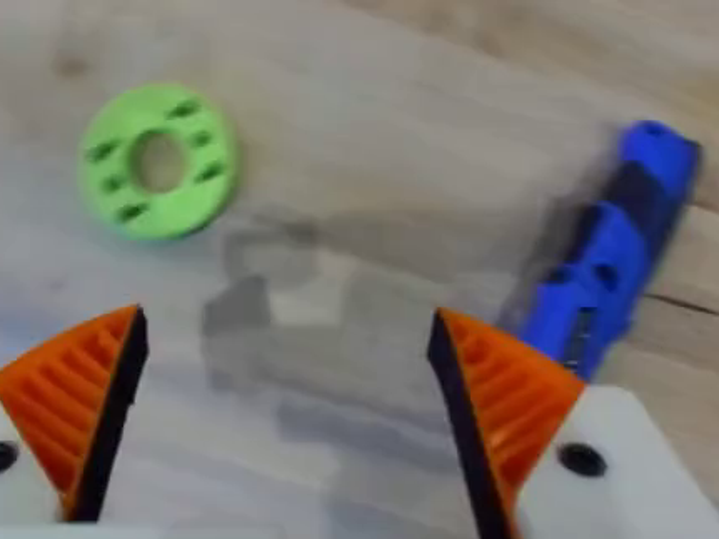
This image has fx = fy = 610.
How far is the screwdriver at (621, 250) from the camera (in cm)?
32.2
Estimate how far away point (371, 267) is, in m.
0.379
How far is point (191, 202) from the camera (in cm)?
35.8
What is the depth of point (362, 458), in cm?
39.0
